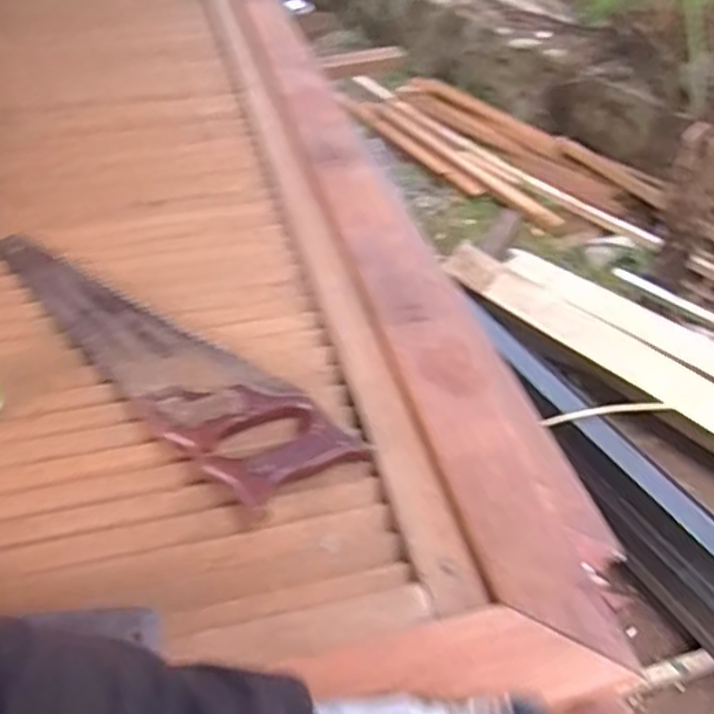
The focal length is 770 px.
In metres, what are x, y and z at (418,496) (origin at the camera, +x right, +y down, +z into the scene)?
(0.045, 0.103, 0.565)

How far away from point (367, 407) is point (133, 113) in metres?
0.623

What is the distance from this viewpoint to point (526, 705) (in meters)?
0.440

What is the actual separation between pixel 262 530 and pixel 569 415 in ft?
5.757

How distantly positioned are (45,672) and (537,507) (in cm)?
34.3

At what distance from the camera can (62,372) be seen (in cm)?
66.7

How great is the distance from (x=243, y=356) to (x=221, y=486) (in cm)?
14.1

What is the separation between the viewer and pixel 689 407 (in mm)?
2384

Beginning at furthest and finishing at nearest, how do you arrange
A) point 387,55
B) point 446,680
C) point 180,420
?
point 387,55 → point 180,420 → point 446,680

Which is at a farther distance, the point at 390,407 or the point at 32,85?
the point at 32,85

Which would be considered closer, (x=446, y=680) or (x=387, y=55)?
(x=446, y=680)

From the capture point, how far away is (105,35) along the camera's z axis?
3.978ft

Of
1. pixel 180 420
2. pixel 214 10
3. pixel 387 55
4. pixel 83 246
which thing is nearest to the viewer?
pixel 180 420

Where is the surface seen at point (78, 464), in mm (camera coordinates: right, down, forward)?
(-219, 85, 600)

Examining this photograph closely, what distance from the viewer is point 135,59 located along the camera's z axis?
1153 millimetres

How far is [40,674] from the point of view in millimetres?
329

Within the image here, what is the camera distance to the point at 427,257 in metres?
0.755

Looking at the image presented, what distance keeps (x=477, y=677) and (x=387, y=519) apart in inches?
5.45

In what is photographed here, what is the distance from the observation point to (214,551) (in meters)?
0.544

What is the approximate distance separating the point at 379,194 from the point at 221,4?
645mm

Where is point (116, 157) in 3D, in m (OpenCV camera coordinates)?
(-0.299, -0.247, 0.946)

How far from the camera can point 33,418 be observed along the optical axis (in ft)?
2.081

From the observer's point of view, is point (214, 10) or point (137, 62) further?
point (214, 10)
